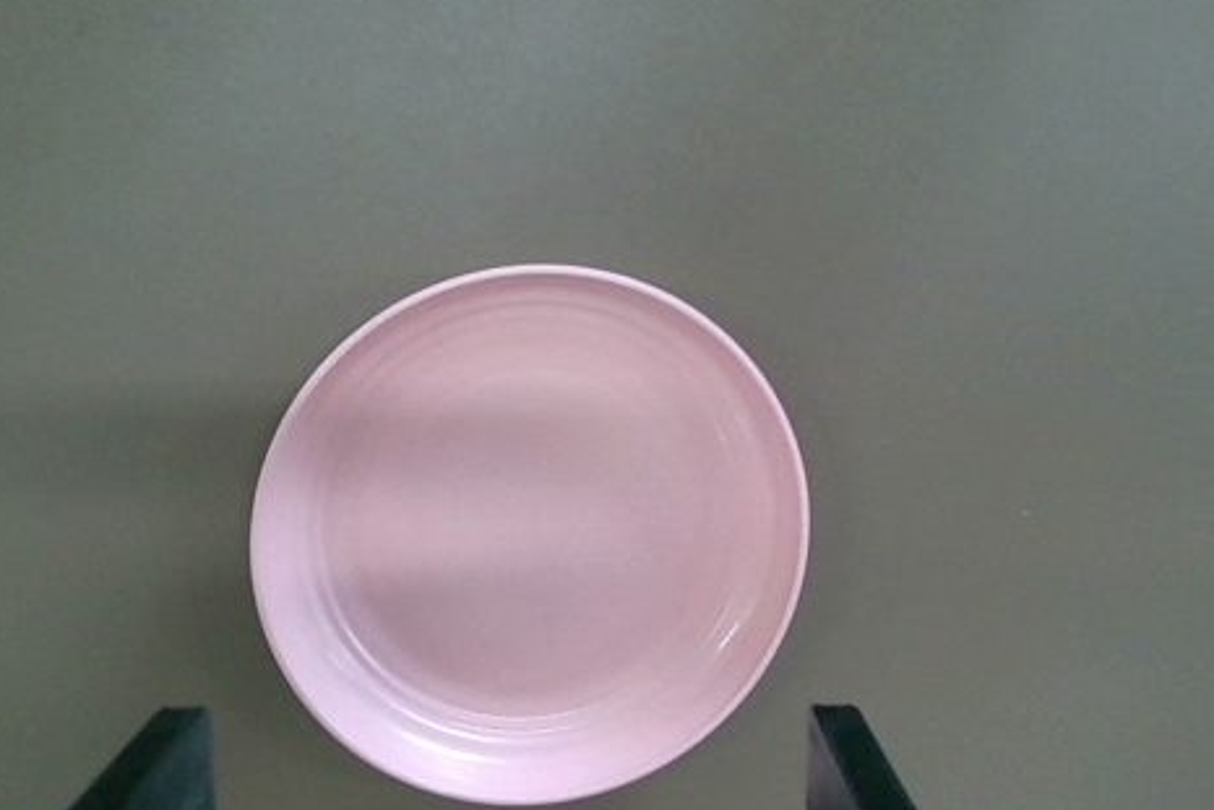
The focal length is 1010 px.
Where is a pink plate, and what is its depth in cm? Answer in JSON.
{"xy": [530, 524], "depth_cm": 38.0}
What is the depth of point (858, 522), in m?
0.401
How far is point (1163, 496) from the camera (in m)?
0.419
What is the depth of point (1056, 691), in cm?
42.3
